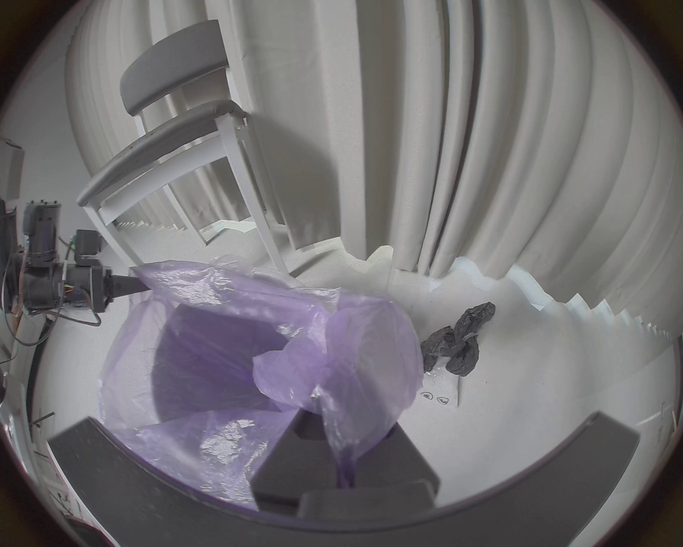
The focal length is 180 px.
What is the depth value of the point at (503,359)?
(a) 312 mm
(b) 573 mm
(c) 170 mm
(a) 312 mm

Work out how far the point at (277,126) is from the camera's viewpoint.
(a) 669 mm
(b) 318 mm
(b) 318 mm

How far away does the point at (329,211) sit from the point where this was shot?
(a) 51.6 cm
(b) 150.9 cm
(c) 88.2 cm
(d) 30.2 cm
(a) 51.6 cm

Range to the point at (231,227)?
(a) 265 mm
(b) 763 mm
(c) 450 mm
(b) 763 mm

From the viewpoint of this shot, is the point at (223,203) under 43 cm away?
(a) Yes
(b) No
(b) No

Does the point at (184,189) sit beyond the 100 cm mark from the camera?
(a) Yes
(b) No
(b) No

